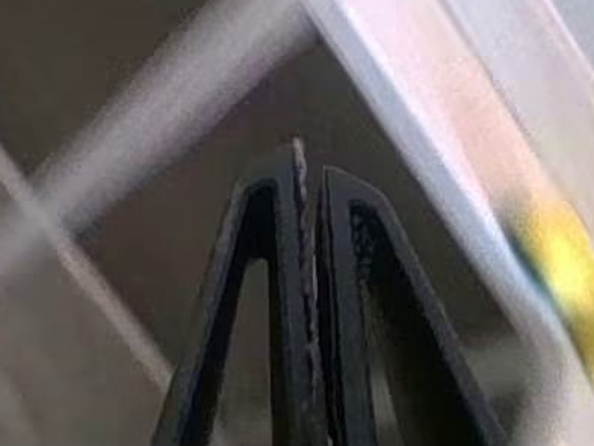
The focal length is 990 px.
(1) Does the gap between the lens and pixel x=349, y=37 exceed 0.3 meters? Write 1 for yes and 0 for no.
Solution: 1
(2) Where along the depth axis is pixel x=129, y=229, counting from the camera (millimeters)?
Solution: It's roughly 548 millimeters from the lens.
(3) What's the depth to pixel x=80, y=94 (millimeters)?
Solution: The camera is 516 millimeters from pixel x=80, y=94.
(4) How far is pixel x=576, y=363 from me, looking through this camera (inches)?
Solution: Looks like 19.6 inches.
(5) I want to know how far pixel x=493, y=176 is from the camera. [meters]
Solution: Somewhere near 0.504 meters.
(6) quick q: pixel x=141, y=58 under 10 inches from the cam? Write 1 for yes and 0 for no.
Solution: 0
